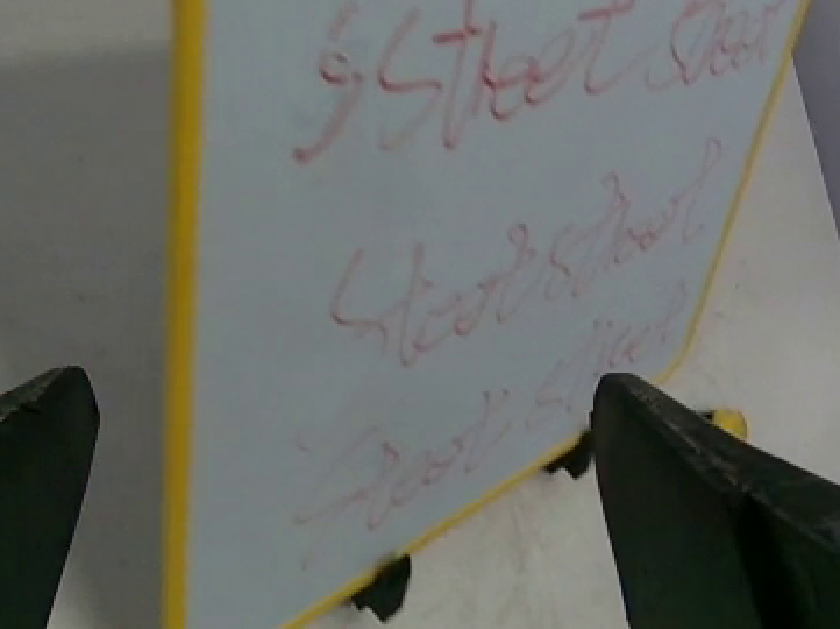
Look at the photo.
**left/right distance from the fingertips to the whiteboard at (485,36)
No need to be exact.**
It's 4 centimetres right.

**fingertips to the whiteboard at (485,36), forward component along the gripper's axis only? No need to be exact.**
14 centimetres or so.

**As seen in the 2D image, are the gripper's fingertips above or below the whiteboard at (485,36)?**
In the 2D image, the gripper's fingertips are below the whiteboard at (485,36).

